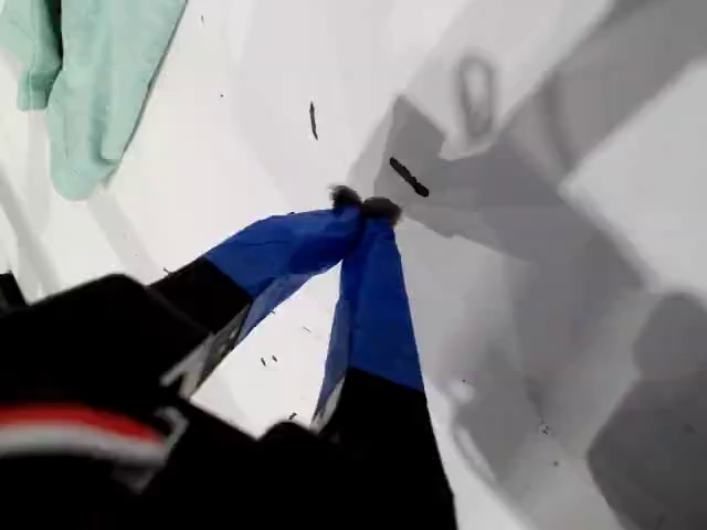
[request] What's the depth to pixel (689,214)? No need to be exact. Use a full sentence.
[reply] The scene depth at pixel (689,214) is 124 mm.
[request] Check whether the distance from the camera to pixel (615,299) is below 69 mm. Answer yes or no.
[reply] no
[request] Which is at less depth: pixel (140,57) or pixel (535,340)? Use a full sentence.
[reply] Between pixel (140,57) and pixel (535,340), the one more in the foreground is pixel (535,340).
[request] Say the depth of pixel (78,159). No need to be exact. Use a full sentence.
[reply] The distance between the lens and pixel (78,159) is 345 mm.
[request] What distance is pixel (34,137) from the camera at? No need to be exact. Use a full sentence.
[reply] The estimated depth of pixel (34,137) from the camera is 398 mm.
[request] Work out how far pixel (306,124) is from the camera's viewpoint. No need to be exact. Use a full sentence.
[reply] Looking through the camera, pixel (306,124) is about 201 mm away.
